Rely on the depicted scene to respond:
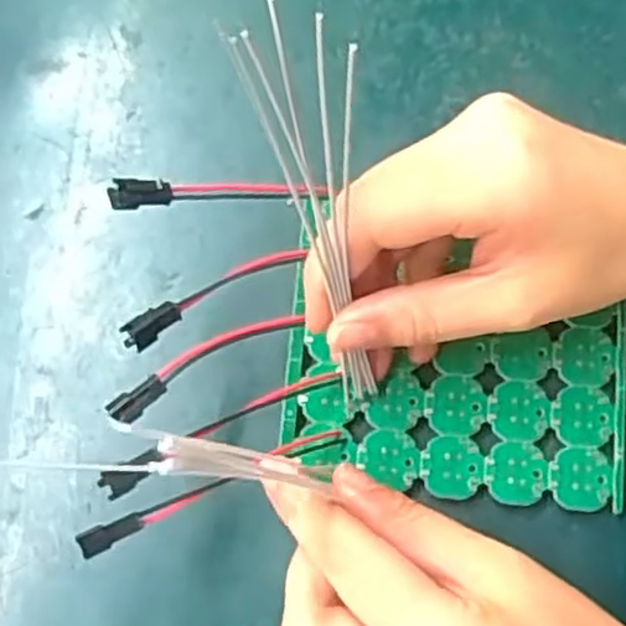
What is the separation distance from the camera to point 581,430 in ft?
0.967

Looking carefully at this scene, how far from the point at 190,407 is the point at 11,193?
0.347 feet

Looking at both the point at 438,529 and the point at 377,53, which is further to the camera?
the point at 377,53

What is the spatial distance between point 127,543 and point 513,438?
0.140 meters

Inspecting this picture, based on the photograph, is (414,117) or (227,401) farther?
(414,117)

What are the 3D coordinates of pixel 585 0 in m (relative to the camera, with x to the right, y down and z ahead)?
(0.110, -0.125, 0.355)

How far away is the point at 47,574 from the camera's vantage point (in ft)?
0.947

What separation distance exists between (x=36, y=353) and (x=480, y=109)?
0.177 metres

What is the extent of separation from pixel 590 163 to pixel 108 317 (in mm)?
176

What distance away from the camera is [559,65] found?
0.347 m

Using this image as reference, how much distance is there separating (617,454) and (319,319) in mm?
118

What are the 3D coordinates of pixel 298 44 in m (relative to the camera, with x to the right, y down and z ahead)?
(-0.006, -0.106, 0.352)

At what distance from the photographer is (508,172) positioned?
0.236 meters

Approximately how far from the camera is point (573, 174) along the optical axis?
0.240 meters

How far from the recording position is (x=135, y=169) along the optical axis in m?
0.337

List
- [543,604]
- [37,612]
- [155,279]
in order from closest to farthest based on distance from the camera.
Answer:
[543,604], [37,612], [155,279]

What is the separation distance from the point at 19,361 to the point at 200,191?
97 millimetres

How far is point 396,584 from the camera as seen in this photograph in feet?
0.733

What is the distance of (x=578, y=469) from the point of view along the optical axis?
0.290 meters

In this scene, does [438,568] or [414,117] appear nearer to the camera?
[438,568]

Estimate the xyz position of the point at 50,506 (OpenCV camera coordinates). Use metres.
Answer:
(-0.092, 0.068, 0.296)

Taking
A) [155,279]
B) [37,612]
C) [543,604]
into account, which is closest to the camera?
[543,604]

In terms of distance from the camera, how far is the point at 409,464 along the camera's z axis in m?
0.293
